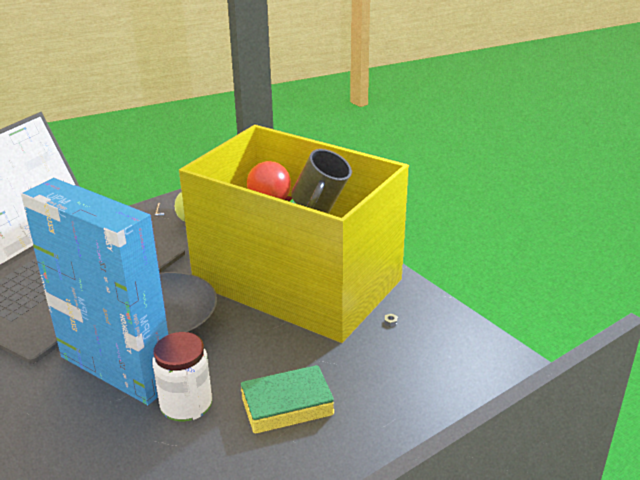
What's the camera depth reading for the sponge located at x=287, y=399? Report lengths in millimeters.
1045 mm
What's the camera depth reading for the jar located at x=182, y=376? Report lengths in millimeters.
1004 mm
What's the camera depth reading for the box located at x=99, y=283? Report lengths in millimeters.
1004 mm
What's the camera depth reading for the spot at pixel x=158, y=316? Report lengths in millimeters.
1040 mm
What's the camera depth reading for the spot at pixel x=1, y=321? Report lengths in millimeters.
1225 mm
